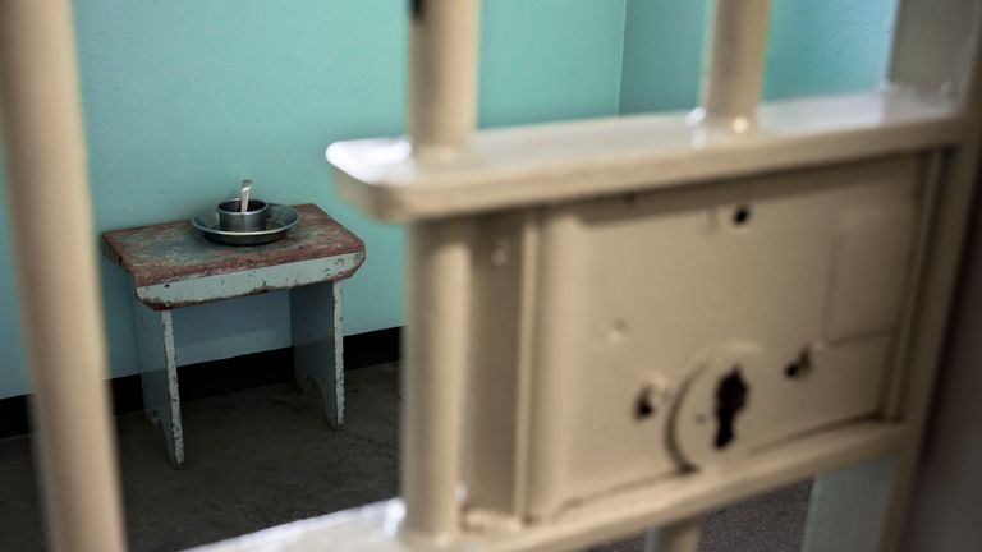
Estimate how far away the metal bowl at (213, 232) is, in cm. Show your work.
Edges: (192, 226), (298, 219)
Real size ≈ 27.4 cm
Size in pixels = √((298 − 192)² + (226 − 219)²) = 106 px
Focal length ≈ 1010 px
Depth = focal length × real size / size in pixels = 1010 × 27.4 / 106 = 261.1 cm
